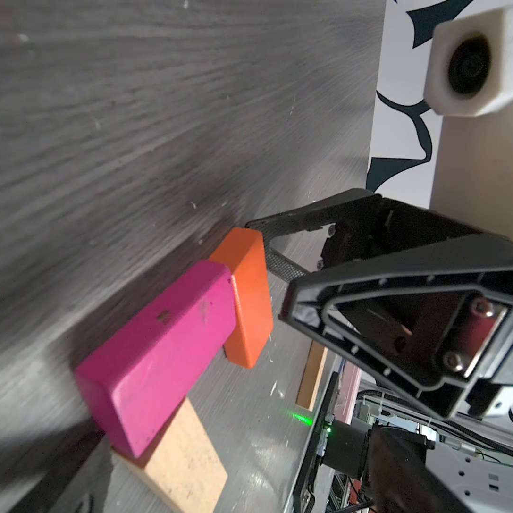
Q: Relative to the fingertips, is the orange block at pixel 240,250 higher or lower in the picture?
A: higher
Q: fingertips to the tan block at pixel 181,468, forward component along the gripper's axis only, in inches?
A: 0.3
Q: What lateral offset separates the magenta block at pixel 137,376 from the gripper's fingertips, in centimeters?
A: left 2.5
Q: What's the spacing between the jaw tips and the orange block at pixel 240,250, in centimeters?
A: 6.5
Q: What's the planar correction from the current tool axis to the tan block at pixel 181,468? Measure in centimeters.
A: left 1.8, then down 2.1
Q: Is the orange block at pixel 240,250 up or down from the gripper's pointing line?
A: up
